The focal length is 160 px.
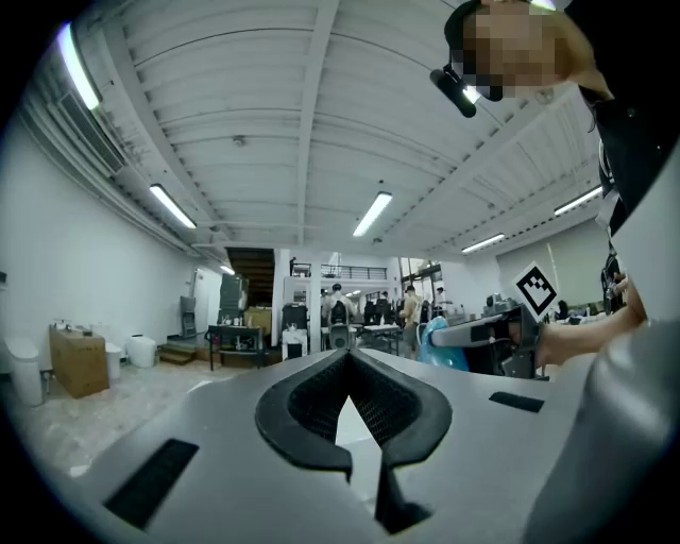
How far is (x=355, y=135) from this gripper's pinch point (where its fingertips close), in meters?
1.938

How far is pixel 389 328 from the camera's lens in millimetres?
3600

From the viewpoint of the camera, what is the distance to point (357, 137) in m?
1.400

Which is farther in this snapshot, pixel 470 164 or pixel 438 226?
pixel 438 226

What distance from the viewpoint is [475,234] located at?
10.481 ft

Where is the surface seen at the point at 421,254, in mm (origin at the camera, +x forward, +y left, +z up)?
(4535, -2364, 491)

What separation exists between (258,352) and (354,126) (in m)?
3.639

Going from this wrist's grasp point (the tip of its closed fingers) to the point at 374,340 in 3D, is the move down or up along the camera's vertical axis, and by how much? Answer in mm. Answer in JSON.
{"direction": "down", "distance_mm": 1737}

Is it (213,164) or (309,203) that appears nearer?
(213,164)

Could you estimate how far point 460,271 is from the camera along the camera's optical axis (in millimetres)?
5075

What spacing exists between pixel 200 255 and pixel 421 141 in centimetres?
544.5

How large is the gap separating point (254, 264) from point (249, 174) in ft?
9.427

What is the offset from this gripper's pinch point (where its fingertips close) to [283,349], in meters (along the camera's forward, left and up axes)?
(2.526, 1.080, -1.363)

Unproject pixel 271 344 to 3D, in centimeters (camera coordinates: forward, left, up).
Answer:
(316.5, 155.4, -162.2)

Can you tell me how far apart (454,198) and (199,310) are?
693.0 cm

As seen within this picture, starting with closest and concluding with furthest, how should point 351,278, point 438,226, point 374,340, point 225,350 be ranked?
point 225,350
point 438,226
point 374,340
point 351,278

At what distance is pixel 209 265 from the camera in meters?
4.500

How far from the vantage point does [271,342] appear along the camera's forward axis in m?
3.164

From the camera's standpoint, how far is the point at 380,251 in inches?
169.23

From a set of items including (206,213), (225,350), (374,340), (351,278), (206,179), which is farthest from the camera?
(351,278)

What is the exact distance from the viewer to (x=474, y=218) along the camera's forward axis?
9.064 ft

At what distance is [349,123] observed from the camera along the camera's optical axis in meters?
1.244

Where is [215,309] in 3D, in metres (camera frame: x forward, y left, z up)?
(4.708, 4.482, -1.374)

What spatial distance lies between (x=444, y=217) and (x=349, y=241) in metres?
2.273

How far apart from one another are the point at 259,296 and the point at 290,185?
3703mm

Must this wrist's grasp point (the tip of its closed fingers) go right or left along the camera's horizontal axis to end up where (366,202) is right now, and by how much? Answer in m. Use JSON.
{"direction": "right", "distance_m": 0.379}
